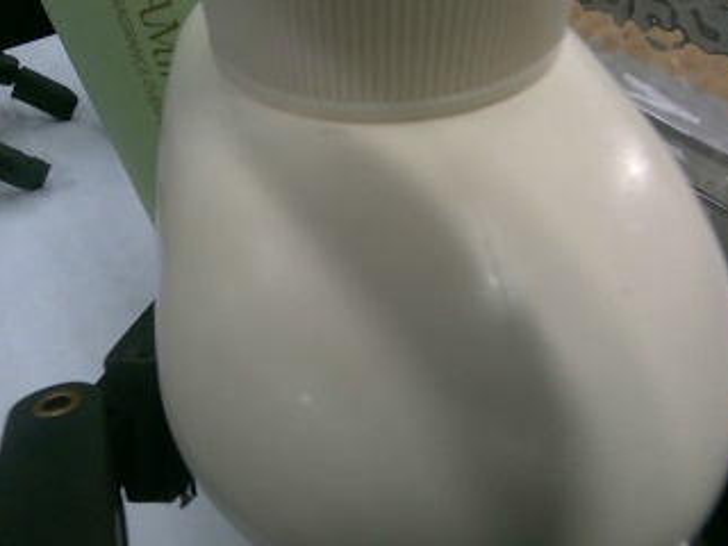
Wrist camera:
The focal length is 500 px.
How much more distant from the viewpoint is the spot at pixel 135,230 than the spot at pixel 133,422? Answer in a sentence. The camera's distance to the spot at pixel 135,230 is greater than its distance to the spot at pixel 133,422 by 20.8 centimeters.
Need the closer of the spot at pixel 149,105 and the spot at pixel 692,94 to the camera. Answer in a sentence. Between the spot at pixel 149,105 and the spot at pixel 692,94, the one closer to the camera is the spot at pixel 149,105.
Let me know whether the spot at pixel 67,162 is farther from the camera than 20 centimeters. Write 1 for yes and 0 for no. 1
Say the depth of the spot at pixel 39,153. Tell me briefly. The spot at pixel 39,153 sits 33.3 centimeters from the camera.
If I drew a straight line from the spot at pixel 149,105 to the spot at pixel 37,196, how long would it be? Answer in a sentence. From the spot at pixel 149,105 to the spot at pixel 37,196 it is 24.5 centimeters.
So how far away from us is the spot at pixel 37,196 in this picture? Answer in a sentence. In camera coordinates, the spot at pixel 37,196 has a depth of 30.6 centimeters.
